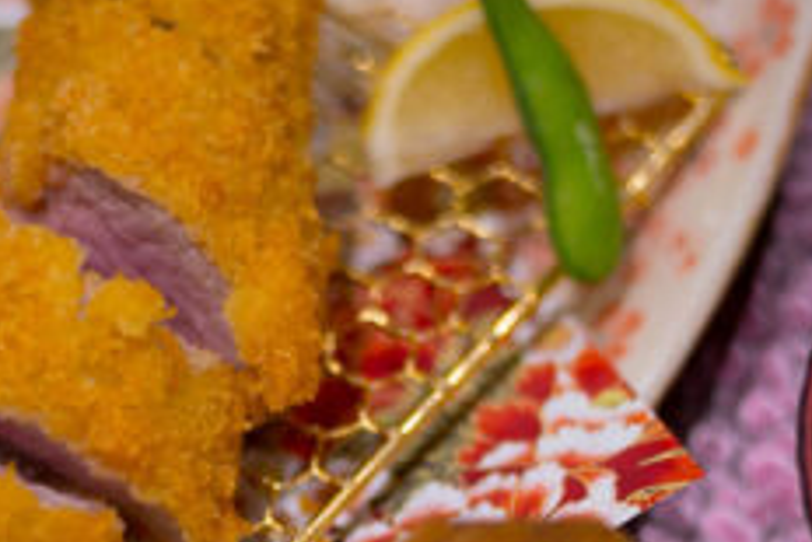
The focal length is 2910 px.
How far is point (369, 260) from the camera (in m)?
0.53
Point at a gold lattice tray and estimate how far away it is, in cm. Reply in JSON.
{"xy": [390, 361], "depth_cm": 51.8}
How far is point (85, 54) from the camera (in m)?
0.49
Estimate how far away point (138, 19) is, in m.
0.49
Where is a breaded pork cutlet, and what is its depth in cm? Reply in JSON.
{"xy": [173, 183], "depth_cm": 47.4}
